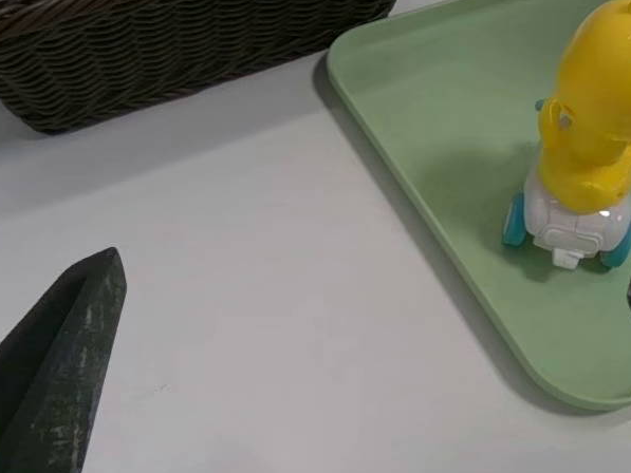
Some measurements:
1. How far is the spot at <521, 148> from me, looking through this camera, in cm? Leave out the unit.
37.1
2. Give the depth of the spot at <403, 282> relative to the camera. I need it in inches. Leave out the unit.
12.7
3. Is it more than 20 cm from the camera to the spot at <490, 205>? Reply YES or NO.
YES
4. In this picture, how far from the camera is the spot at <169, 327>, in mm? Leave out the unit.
312
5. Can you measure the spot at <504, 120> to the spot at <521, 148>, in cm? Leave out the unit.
2.2
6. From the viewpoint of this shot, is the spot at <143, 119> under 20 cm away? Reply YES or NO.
NO
